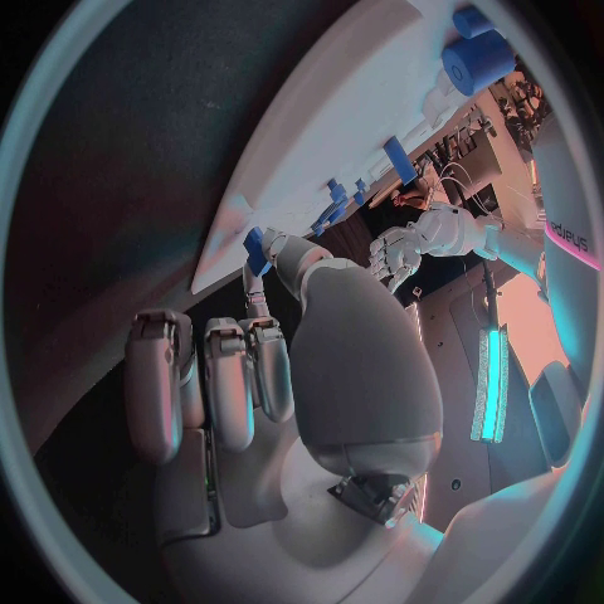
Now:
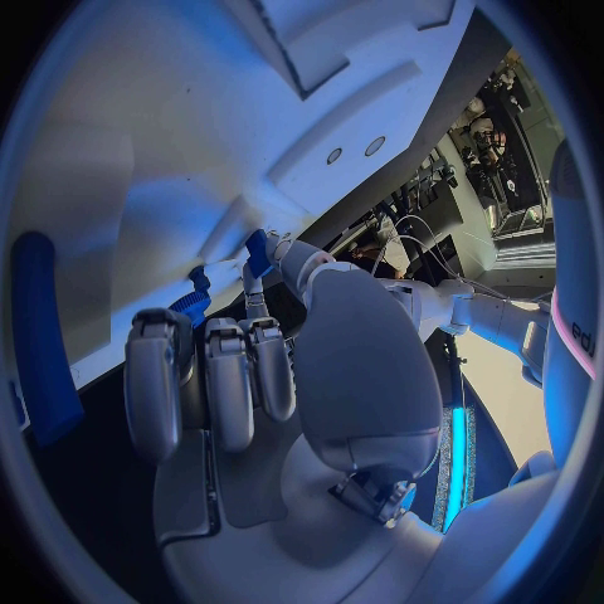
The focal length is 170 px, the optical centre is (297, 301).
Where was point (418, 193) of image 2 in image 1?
[458, 141]
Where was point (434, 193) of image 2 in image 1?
[473, 142]
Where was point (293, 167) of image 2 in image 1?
[411, 140]
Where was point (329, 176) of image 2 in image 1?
[416, 142]
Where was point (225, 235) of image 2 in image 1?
[382, 163]
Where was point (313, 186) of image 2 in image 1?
[410, 146]
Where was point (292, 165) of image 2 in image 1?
[411, 139]
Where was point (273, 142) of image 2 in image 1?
[409, 131]
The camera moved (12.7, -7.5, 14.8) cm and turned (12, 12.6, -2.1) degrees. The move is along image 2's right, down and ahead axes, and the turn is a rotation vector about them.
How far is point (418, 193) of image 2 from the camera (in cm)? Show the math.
Match in image 1: (458, 141)
Lens distortion: too large to triangulate
Depth ~ 100.6 cm
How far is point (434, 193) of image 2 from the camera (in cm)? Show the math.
Match in image 1: (473, 142)
Lens distortion: too large to triangulate
Depth ~ 97.7 cm
